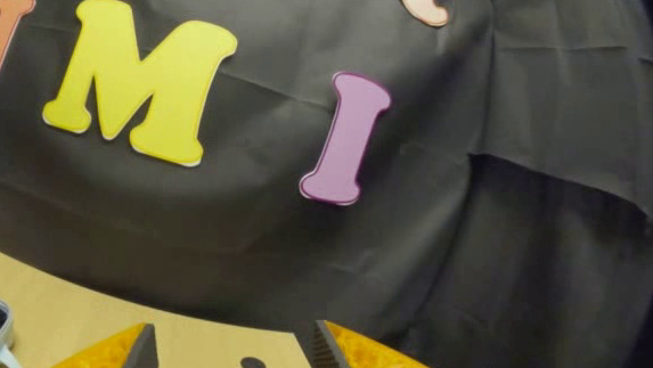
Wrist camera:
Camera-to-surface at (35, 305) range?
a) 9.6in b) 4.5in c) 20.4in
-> c) 20.4in
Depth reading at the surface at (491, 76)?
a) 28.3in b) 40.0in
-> b) 40.0in
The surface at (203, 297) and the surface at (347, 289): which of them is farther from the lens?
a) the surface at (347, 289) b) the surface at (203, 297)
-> a) the surface at (347, 289)
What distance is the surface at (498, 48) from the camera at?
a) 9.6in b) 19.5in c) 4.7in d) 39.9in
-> d) 39.9in
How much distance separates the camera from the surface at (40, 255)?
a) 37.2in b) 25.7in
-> b) 25.7in
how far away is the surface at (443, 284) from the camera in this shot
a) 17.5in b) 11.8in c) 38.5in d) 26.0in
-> c) 38.5in
